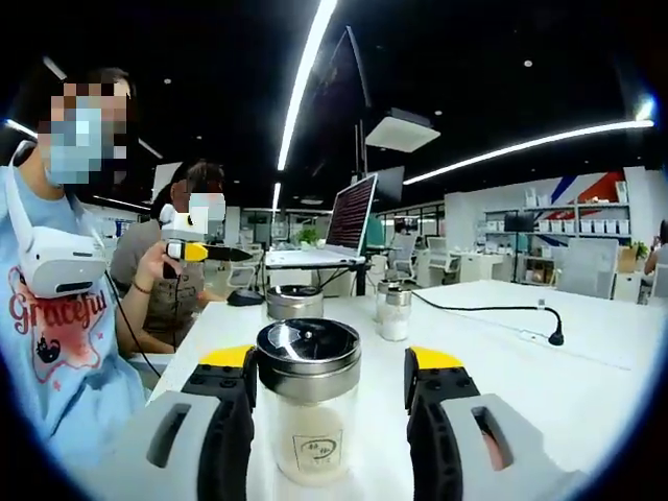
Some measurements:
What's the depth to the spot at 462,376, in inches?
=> Roughly 2.7 in from the viewpoint.
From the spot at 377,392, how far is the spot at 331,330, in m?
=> roughly 0.165 m
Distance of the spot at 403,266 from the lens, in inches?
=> 105.2 in or so.
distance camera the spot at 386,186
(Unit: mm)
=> 1866 mm or so.
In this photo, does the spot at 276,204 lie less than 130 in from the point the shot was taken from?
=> No.
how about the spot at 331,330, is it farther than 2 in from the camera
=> Yes.
